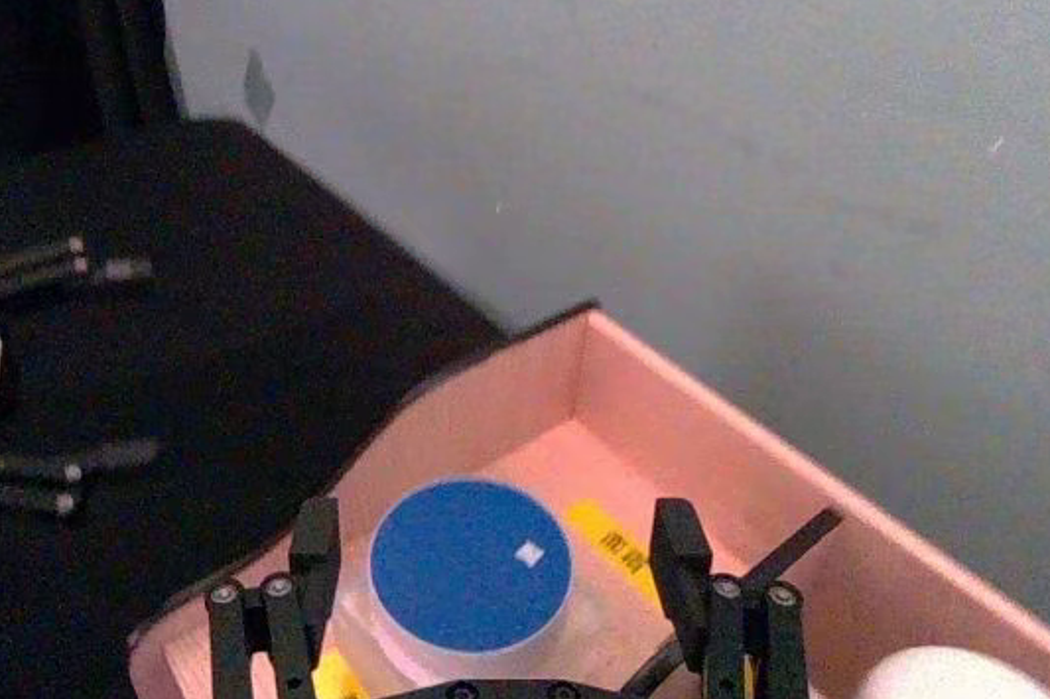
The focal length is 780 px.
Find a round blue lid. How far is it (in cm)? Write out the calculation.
Location: (467, 566)
Edges: (371, 566), (572, 566)
Size in pixels = 572 - 371 = 201 px
Real size: about 5.2 cm
Depth = focal length * real size / size in pixels = 780 * 5.2 / 201 = 20.2 cm
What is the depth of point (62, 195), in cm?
63.7
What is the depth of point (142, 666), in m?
0.234
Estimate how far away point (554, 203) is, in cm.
43.0
